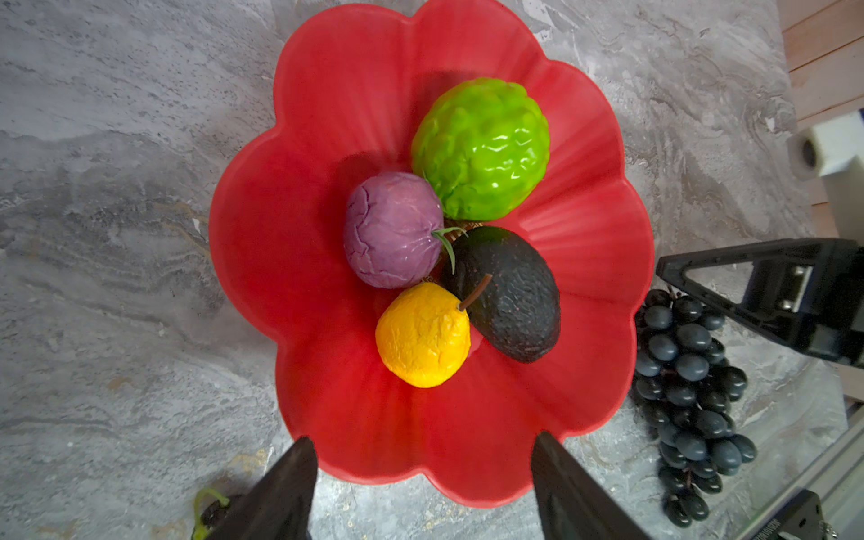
Working up from the photo's lower edge, would the dark avocado be met later than the bumpy green ball?
No.

If only the gripper can be moved, which way, left or right, should it go in the camera image to line up with the dark avocado?
Right.

